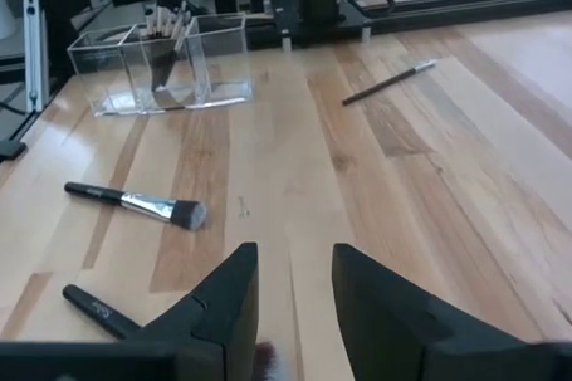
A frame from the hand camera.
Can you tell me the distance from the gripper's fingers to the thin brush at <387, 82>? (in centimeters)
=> Close to 37.4 centimeters.
